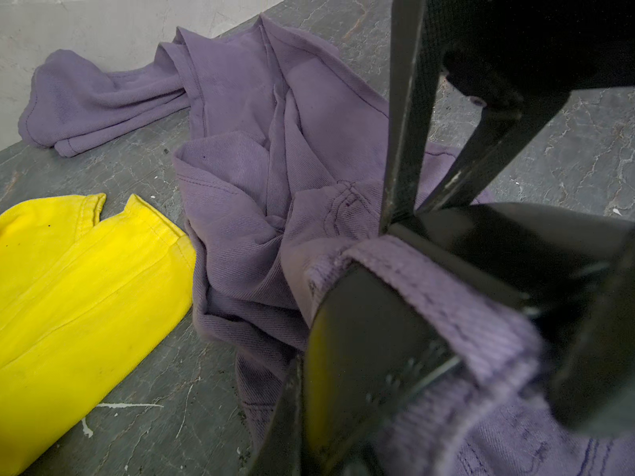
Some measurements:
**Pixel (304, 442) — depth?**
Roughly 6.4 cm.

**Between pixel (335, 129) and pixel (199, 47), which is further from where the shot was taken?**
Pixel (199, 47) sits farther back.

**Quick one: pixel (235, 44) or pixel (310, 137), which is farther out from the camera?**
Pixel (235, 44) is more distant.

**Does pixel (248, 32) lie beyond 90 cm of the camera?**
No

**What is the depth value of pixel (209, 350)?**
About 22.4 cm.

